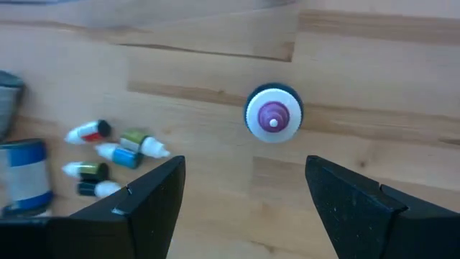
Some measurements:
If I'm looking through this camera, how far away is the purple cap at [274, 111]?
Somewhere near 11.0 cm.
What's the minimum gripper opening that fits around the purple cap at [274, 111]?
Probably around 1.4 cm.
